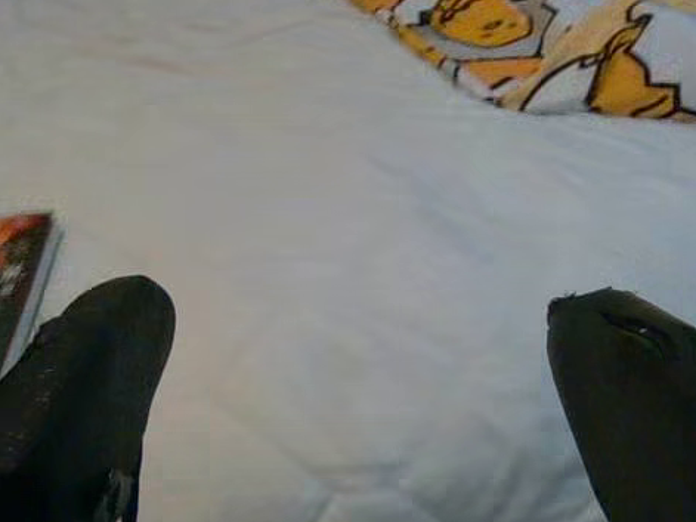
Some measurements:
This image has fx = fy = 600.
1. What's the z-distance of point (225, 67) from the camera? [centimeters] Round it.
71 cm
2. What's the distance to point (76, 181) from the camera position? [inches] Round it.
21 in
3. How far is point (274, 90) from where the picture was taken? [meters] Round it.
0.65 m
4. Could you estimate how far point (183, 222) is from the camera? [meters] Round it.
0.48 m
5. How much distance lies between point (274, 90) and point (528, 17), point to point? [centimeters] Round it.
30 cm
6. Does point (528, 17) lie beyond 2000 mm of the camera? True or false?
false
